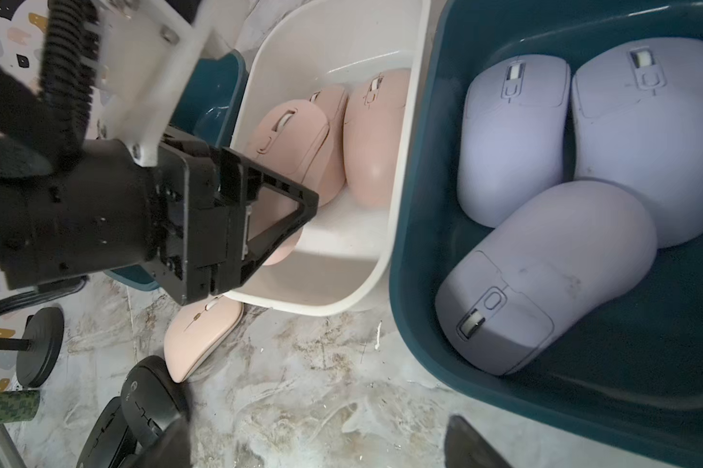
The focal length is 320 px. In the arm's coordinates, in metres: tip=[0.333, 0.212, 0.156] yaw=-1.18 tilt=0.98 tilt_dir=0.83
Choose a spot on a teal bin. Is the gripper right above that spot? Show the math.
Teal bin: pixel (664, 378)
Going straight down, the gripper lands at: (436, 414)
Offset right in the image: about 0.109 m
Offset up in the image: about 0.018 m
Image right, in the arm's axes = (cos(yaw), sin(yaw)) = (cos(-1.18), sin(-1.18)) = (0.381, -0.925)
Image up, in the arm's axes = (-sin(yaw), cos(yaw)) = (0.925, 0.381)
Move = offset right * image right + offset up * image up = 0.109 * (0.381, -0.925) + 0.018 * (0.925, 0.381) = (0.058, -0.094) m
Goal = tip + move = (0.333, 0.212) + (0.058, -0.094) = (0.391, 0.118) m
Length of the move = sqrt(0.058^2 + (-0.094)^2) = 0.110 m
Lined up (within 0.02 m)? 0.110 >= 0.02, so no
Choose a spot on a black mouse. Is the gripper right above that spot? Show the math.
Black mouse: pixel (153, 398)
Going straight down, the gripper lands at: (436, 414)
Offset right in the image: about -0.259 m
Offset up in the image: about 0.004 m
Image right, in the arm's axes = (cos(yaw), sin(yaw)) = (cos(-1.18), sin(-1.18)) = (0.381, -0.925)
Image up, in the arm's axes = (-sin(yaw), cos(yaw)) = (0.925, 0.381)
Move = offset right * image right + offset up * image up = -0.259 * (0.381, -0.925) + 0.004 * (0.925, 0.381) = (-0.095, 0.241) m
Goal = tip + move = (0.333, 0.212) + (-0.095, 0.241) = (0.238, 0.453) m
Length of the move = sqrt((-0.095)^2 + 0.241^2) = 0.259 m
Lined up (within 0.02 m)? 0.259 >= 0.02, so no
